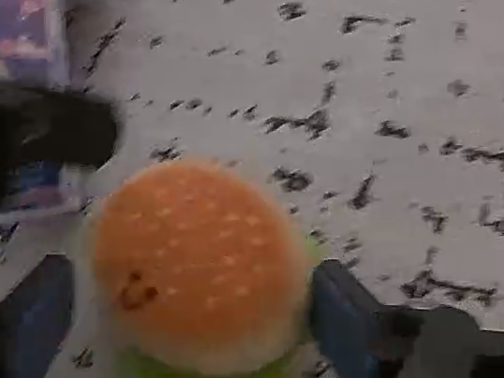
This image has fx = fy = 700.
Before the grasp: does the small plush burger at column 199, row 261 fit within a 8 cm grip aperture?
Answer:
yes
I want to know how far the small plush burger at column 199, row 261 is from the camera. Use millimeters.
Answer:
122 mm
